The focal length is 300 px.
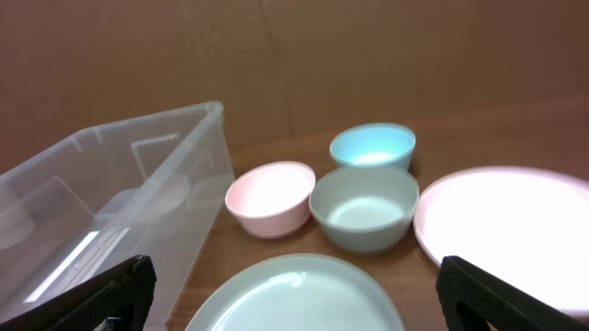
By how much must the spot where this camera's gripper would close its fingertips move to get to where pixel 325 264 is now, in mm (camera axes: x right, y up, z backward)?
(34, -65, -204)

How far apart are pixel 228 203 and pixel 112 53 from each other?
0.44m

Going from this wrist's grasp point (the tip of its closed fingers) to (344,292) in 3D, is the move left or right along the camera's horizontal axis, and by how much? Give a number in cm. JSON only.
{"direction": "right", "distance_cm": 4.9}

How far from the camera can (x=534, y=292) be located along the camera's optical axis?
0.785ft

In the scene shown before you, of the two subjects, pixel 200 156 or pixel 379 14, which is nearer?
pixel 200 156

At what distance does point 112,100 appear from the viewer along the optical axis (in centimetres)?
64.3

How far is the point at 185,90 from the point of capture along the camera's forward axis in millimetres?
613

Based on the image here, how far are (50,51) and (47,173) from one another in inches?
12.71

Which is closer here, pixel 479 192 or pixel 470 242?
pixel 470 242

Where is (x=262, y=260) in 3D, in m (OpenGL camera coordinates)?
(-0.033, -0.110, -0.340)

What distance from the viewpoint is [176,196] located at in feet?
1.06

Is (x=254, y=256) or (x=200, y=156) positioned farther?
(x=200, y=156)

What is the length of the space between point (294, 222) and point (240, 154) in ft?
0.96

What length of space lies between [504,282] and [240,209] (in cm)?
35.4

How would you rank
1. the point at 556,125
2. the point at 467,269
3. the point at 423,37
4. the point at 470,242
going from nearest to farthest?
the point at 467,269, the point at 470,242, the point at 556,125, the point at 423,37

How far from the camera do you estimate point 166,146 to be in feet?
1.59

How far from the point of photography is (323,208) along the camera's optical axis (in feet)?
1.20

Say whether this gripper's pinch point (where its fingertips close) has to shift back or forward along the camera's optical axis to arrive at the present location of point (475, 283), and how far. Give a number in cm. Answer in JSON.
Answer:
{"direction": "back", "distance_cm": 1.9}

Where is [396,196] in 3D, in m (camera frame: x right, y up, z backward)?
(0.127, -0.039, -0.362)

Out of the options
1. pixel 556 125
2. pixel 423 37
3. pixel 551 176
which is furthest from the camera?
pixel 423 37

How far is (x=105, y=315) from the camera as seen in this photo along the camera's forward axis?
0.07m

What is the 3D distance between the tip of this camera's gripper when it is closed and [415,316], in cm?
20.4

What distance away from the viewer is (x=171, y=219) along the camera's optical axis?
1.028ft

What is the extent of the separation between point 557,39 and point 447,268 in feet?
2.01

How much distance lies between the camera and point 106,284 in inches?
2.88

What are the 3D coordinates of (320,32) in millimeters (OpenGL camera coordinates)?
(52, 235, -531)

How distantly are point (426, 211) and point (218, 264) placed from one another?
247 millimetres
